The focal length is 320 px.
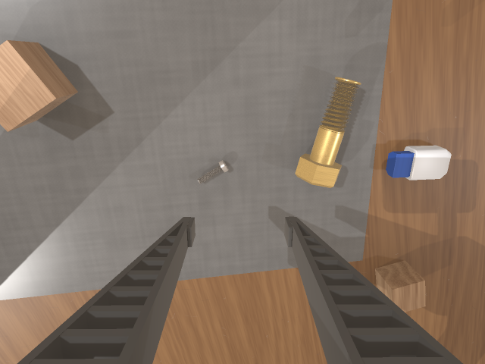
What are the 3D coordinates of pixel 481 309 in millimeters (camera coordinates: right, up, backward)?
(268, -143, -362)

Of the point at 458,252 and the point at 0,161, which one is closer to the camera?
the point at 0,161

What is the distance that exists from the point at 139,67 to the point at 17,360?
0.986 feet

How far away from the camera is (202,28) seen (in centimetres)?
22.5

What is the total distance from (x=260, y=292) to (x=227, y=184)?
0.393 feet

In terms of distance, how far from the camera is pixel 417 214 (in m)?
0.304

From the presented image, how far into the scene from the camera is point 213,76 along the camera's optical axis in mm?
237

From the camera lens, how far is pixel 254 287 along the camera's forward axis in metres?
0.312

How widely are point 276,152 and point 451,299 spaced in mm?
264

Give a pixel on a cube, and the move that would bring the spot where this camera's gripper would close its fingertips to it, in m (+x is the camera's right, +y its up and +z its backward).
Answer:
(29, 84), offset (-0.125, 0.081, -0.019)

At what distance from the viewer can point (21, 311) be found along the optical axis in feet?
0.954

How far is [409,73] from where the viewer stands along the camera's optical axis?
255 millimetres

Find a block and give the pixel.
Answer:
[402, 285]

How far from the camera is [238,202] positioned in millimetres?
277

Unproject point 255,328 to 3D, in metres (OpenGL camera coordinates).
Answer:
(0.013, -0.150, -0.331)

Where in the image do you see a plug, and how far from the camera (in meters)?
[418, 162], 0.265 meters

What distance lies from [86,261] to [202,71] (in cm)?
18.9

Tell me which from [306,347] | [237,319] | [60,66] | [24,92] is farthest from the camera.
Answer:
[306,347]

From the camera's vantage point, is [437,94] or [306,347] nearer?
[437,94]

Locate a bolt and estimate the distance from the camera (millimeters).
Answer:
(328,138), 240 millimeters

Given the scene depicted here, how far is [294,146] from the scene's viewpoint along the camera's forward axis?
26.4 centimetres
